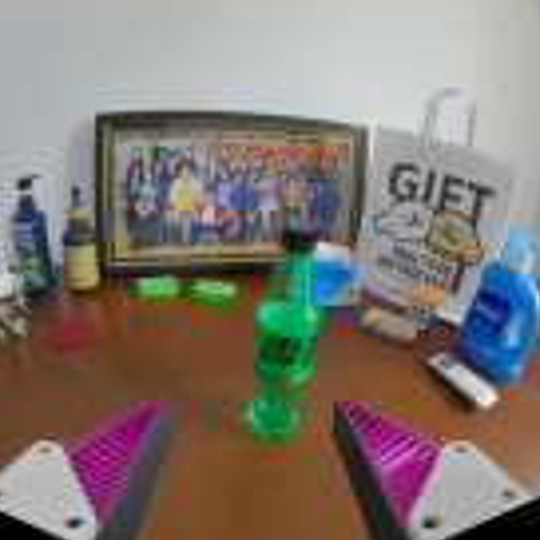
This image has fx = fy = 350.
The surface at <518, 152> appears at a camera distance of 0.984 m.
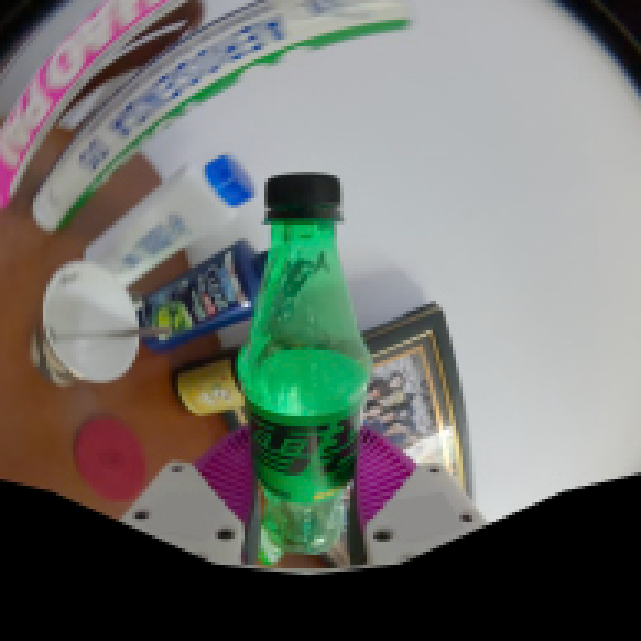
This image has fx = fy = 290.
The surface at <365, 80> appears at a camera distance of 0.355 m.
